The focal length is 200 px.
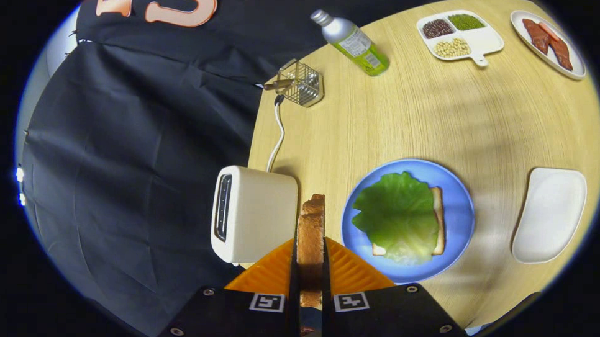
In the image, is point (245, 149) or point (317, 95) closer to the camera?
point (317, 95)

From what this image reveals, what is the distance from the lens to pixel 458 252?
18.2 cm

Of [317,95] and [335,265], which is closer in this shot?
[335,265]

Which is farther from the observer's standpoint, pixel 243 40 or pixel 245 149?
pixel 245 149

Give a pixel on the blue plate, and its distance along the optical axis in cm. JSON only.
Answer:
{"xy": [458, 200], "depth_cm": 20.7}

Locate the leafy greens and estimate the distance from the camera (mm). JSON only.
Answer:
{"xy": [397, 214], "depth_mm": 265}

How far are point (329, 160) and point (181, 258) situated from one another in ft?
2.633

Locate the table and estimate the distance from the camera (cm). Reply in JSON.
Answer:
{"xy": [436, 112], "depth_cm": 26.2}

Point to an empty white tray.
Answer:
(550, 214)

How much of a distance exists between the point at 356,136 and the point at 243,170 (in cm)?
23.1

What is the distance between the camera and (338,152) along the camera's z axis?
41.2 centimetres

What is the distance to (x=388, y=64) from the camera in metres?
0.338

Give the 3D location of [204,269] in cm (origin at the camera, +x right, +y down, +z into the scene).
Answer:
(-43.9, 52.8, 74.4)

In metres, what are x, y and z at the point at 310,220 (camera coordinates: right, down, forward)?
(0.006, 0.038, 0.128)

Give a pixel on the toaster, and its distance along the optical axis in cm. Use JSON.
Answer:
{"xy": [256, 214], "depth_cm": 37.9}

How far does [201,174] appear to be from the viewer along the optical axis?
876 millimetres

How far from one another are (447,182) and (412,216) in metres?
0.074

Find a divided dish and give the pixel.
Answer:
(459, 35)

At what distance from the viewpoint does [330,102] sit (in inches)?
18.14

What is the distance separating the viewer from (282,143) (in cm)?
57.8

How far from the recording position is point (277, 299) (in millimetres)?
68

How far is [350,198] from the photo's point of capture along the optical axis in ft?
1.073

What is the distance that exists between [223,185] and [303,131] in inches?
9.89
